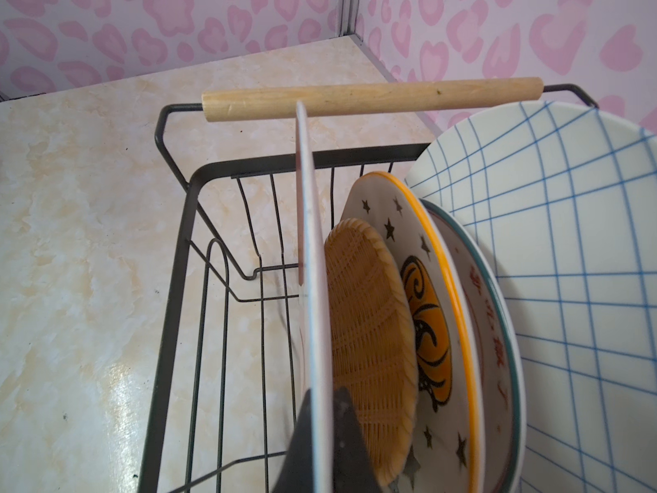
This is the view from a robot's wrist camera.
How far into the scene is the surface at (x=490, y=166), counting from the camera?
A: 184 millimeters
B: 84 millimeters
A
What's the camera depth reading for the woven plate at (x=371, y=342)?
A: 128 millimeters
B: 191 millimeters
B
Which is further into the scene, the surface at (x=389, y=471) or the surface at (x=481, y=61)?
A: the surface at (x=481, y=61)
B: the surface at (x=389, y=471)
A
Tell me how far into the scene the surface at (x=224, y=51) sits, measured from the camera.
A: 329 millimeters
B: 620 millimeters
B
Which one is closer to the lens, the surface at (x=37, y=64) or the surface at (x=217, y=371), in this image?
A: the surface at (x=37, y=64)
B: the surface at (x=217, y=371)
B
